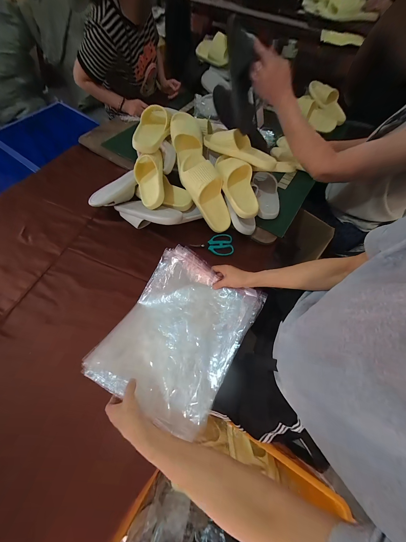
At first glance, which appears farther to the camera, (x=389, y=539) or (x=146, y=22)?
(x=146, y=22)

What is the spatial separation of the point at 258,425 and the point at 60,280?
68.7 centimetres

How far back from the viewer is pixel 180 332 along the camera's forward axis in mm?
530

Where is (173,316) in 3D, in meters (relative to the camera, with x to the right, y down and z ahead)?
(-0.084, 0.130, 0.546)

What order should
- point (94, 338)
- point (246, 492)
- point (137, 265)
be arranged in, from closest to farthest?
1. point (246, 492)
2. point (94, 338)
3. point (137, 265)

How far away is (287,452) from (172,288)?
22.27 inches

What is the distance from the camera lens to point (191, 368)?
48.9 centimetres

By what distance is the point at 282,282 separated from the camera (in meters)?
0.474

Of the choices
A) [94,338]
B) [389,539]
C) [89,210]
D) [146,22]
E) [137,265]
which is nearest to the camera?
[389,539]

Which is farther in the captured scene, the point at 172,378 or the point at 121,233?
the point at 121,233

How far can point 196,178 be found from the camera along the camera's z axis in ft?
1.932

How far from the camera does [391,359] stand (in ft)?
0.650

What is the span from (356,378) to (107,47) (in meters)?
1.403

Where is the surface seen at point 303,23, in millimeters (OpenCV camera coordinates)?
(513, -1261, 971)

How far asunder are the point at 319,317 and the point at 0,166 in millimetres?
1889

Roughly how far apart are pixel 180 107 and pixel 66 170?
82.7cm

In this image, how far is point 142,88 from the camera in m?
1.047

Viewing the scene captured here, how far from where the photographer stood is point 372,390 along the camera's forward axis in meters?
0.204

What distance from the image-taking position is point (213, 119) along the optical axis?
36.14 inches

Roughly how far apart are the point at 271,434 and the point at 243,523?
25.0cm

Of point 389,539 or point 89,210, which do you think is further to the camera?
point 89,210

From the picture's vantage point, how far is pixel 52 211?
72.5cm

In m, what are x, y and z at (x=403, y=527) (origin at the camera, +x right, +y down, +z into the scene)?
(0.158, 0.202, 0.149)
